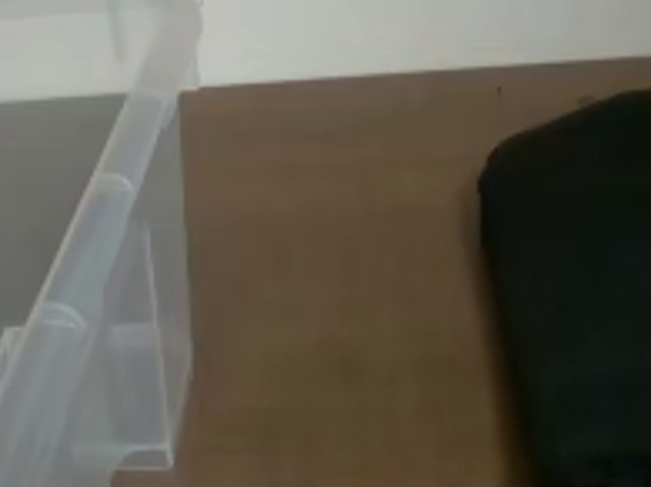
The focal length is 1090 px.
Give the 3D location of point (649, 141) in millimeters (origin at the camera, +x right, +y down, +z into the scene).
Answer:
(133, -42, 461)

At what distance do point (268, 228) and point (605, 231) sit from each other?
14.7cm

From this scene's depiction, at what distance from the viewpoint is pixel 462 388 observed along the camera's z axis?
0.39 metres

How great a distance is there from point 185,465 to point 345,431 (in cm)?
5.5

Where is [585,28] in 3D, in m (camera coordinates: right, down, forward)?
(0.142, -0.119, 0.608)

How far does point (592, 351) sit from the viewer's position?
14.20 inches

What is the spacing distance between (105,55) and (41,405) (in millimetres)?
199

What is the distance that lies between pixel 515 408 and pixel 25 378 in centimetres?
22.6

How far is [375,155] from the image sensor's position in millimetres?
539

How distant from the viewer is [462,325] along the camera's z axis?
416 mm

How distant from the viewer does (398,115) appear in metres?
0.57

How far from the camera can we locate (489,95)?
0.59 meters

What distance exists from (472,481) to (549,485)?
26 mm

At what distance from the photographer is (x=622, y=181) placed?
0.44m

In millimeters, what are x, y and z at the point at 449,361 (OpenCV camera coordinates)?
(43, 42, 397)

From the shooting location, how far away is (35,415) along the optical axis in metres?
0.18

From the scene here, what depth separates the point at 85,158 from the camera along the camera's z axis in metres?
0.37

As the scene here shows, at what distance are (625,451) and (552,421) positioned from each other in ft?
0.08
